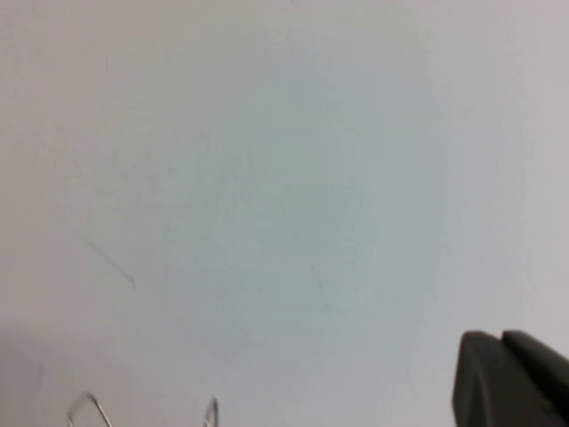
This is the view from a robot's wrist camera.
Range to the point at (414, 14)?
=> roughly 463 mm
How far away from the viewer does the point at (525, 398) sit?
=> roughly 86 mm
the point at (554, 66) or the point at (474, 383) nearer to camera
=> the point at (474, 383)
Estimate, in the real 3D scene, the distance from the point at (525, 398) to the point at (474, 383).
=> roughly 19 mm
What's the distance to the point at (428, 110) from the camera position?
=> roughly 476 mm
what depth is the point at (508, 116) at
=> roughly 483 mm
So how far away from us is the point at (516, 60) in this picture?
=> roughly 475 mm
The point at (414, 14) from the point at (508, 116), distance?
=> roughly 123 mm
